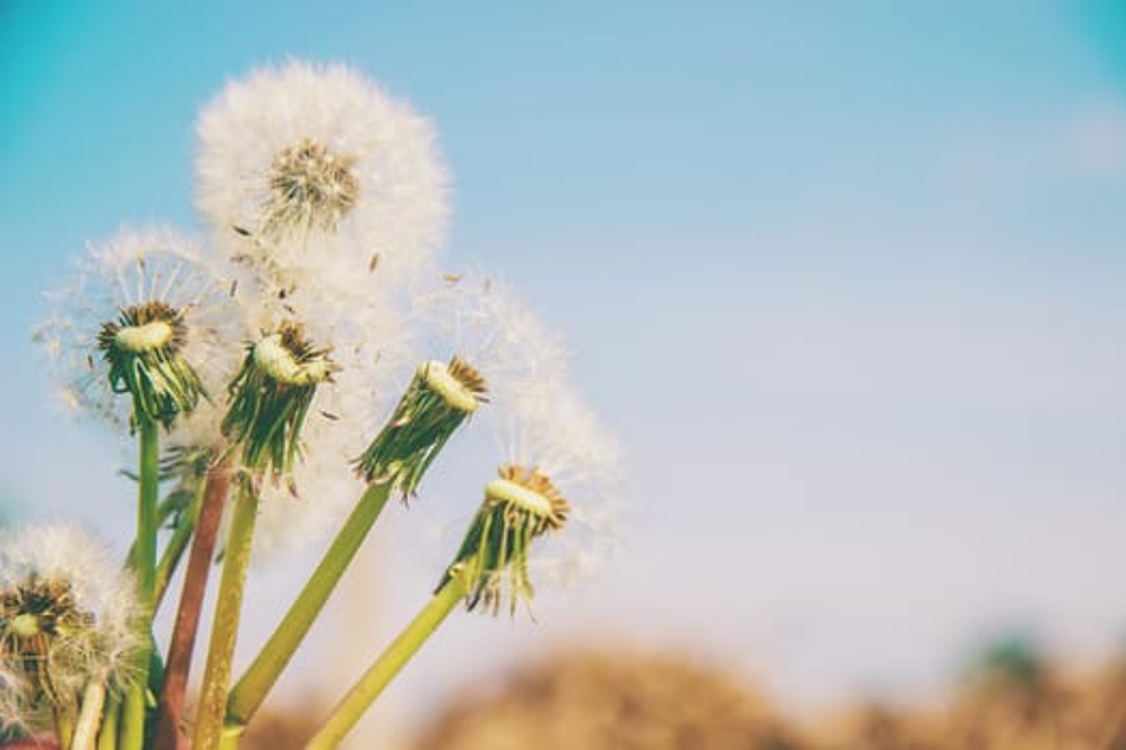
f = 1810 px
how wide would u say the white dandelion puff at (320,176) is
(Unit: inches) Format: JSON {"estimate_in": 1.8}
